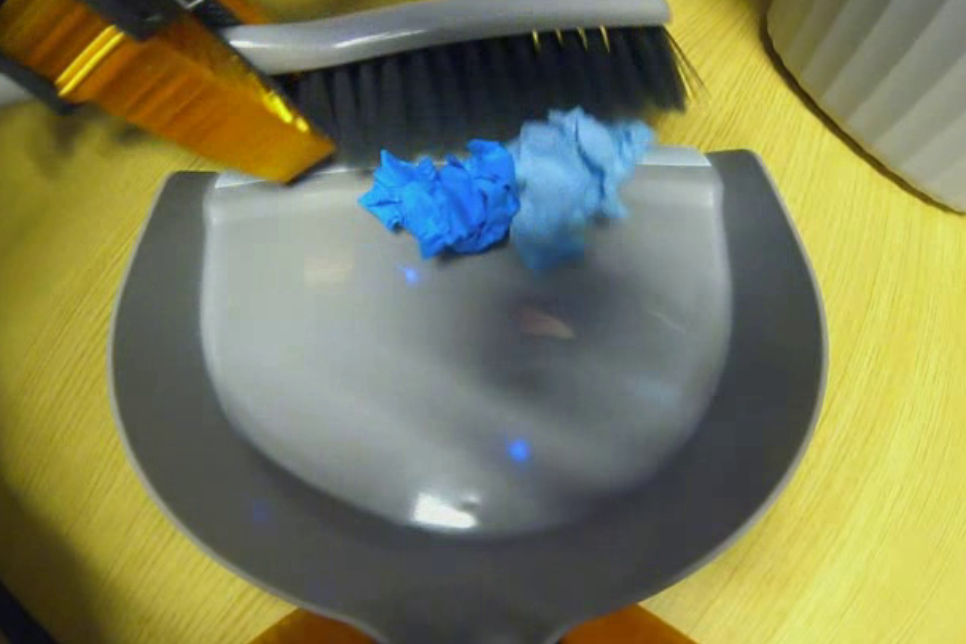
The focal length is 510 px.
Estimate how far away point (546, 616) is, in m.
0.103
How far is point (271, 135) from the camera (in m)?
0.146
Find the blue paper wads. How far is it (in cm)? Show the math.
Location: (498, 194)
Endpoints: (366, 211), (518, 192)
Apparent span = sqrt((518 - 366)**2 + (211 - 192)**2) = 153 px
Physical span ~ 5.4 cm
Distance = focal length * physical span / apparent span = 510 * 5.4 / 153 = 18.0 cm
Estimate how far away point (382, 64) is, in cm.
14.6
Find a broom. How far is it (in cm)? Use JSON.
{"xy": [473, 53], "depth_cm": 15.0}
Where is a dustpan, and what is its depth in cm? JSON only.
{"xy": [459, 398], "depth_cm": 16.7}
